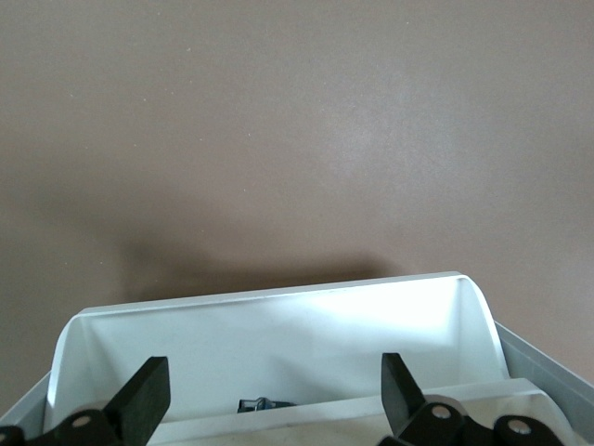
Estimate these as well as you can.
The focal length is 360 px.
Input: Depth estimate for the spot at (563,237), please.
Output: ~0.337 meters.
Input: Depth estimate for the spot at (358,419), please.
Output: ~0.168 meters.
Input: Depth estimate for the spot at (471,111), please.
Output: ~0.308 meters.
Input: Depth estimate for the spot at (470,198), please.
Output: ~0.323 meters.
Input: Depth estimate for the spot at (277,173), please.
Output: ~0.304 meters.
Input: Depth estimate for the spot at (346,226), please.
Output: ~0.318 meters.
